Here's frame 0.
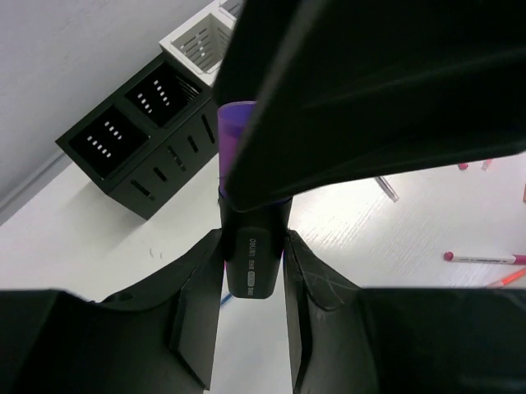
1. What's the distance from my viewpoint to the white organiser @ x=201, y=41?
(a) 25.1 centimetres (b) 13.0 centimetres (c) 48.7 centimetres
c
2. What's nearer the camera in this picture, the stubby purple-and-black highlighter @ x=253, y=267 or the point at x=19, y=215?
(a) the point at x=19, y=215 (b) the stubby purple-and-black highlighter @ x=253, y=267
b
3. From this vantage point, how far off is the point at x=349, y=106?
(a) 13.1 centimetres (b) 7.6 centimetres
b
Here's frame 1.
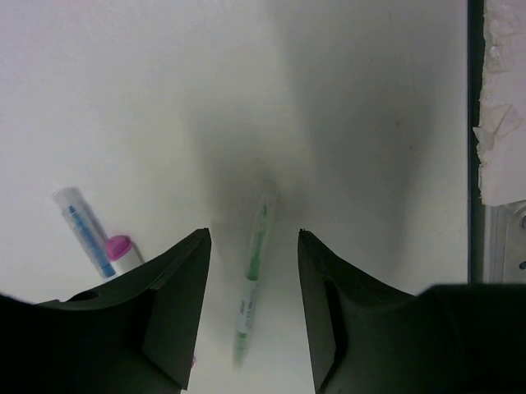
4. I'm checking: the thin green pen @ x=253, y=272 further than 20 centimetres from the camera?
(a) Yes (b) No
b
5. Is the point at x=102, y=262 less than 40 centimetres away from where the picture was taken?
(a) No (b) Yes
b
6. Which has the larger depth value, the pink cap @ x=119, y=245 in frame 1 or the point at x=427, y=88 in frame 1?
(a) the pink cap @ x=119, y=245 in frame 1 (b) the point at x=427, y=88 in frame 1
a
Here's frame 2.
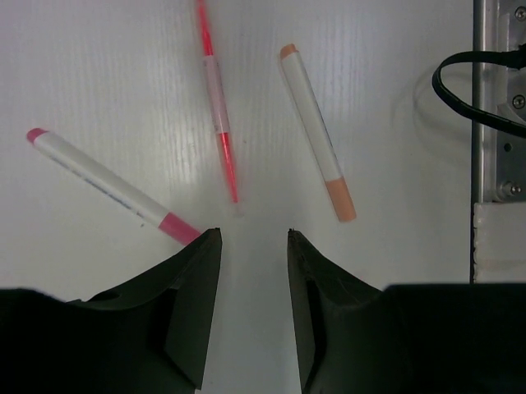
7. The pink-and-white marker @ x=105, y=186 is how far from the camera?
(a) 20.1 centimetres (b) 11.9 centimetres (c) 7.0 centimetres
a
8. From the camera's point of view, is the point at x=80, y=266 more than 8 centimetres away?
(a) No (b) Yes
b
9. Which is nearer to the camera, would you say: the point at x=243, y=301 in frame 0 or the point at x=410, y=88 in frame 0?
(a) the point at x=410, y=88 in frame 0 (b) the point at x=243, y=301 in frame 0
a
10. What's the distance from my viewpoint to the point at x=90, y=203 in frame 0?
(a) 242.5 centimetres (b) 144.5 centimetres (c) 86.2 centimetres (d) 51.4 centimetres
d
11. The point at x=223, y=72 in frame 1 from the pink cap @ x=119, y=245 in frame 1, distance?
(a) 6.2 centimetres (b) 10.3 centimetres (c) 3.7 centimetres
b
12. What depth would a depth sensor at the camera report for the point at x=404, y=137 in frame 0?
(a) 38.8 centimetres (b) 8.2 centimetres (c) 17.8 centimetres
b
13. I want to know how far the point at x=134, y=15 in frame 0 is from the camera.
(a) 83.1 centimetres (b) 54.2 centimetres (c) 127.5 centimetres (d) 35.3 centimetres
b
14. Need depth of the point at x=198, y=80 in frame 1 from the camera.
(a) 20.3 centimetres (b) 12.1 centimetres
b
